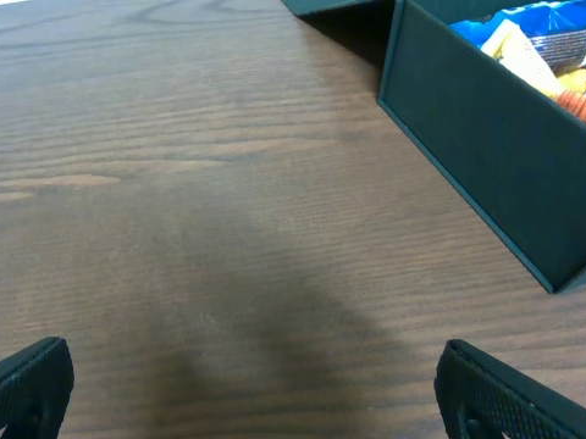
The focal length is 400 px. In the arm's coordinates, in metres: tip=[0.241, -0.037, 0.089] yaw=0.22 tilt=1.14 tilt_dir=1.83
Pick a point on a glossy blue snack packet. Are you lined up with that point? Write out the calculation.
Glossy blue snack packet: pixel (580, 31)
Going straight down, the gripper lands: below the picture
Gap right in the picture ≈ 0.204 m
Gap up in the picture ≈ 0.216 m
Picture right, in the arm's axes = (cos(yaw), sin(yaw)) = (cos(0.22), sin(0.22)) = (0.976, 0.218)
Picture up, in the arm's axes = (-sin(yaw), cos(yaw)) = (-0.218, 0.976)
Move = gap right × picture right + gap up × picture up = 0.204 × (0.976, 0.218) + 0.216 × (-0.218, 0.976) = (0.152, 0.255) m
Goal = tip + move = (0.241, -0.037) + (0.152, 0.255) = (0.393, 0.218) m
Distance to move = √(0.152² + 0.255²) = 0.297 m
Lined up (within 0.02 m)? 0.297 ≥ 0.02, so no
